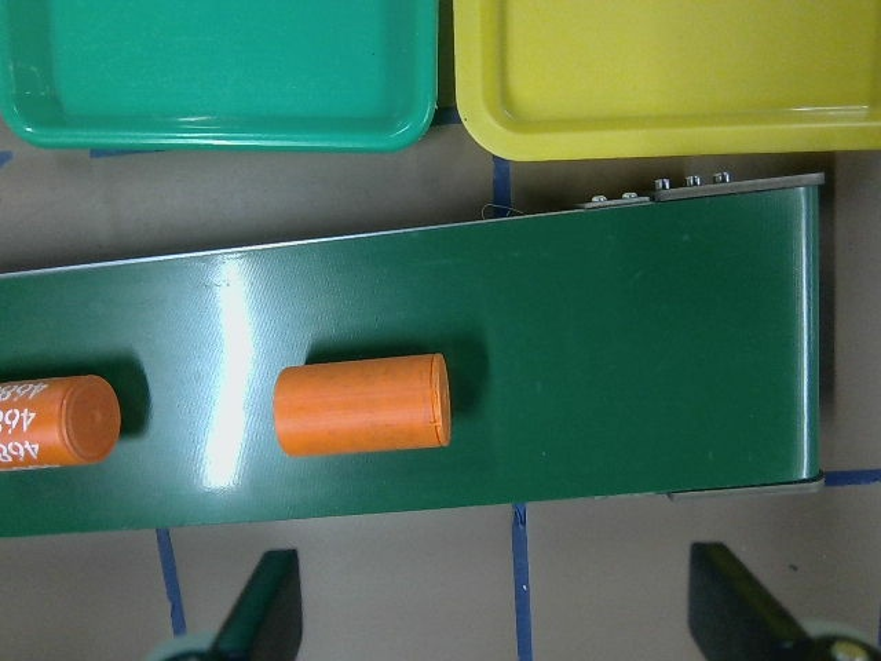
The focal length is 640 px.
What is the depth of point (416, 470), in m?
0.34
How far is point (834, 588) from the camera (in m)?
0.41
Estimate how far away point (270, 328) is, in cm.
33.6
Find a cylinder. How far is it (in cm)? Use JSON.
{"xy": [377, 405], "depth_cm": 30.2}
